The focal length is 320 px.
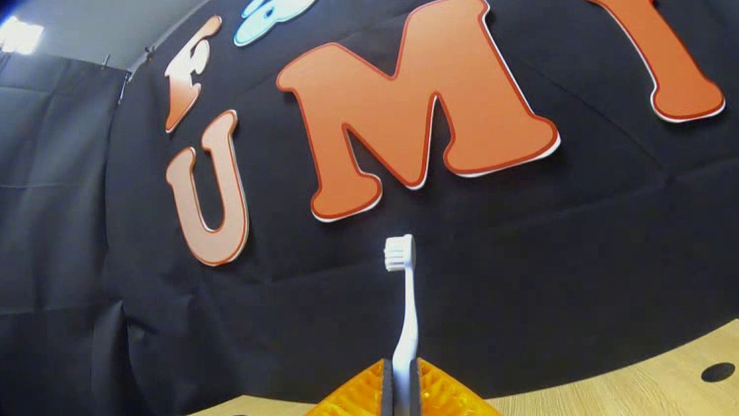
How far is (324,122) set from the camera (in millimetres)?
486

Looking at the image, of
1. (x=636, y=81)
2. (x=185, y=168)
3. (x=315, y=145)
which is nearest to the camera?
(x=636, y=81)

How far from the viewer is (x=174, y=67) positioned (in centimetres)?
71.9

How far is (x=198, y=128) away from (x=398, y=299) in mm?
611

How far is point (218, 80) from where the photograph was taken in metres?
0.611

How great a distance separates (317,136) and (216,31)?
535 mm

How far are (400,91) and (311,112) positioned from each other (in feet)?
0.510

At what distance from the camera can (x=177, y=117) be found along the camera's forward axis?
0.689 metres

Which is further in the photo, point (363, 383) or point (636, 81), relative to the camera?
point (636, 81)

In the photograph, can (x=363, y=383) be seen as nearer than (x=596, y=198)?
Yes

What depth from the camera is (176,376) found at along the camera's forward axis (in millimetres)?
637

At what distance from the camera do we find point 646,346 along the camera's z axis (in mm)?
297

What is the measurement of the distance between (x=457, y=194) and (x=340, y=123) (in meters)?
0.215

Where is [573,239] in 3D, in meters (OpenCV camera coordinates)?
(0.265, 0.043, 0.349)

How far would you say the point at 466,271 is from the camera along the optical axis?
419 millimetres

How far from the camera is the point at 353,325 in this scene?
0.500 metres

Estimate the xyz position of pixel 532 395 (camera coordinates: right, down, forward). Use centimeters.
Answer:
(25.1, 33.3, 36.1)

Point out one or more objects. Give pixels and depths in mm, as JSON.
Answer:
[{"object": "toothbrush", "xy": [405, 345], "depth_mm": 146}]
